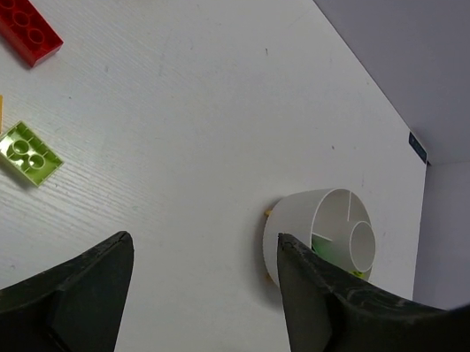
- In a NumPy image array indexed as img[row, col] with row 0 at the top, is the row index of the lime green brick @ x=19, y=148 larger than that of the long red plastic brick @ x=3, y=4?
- Yes.
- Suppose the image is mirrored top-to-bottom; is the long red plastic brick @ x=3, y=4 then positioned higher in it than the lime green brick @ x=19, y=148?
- No.
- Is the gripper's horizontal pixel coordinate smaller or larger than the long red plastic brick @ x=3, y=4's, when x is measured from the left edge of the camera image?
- Larger.
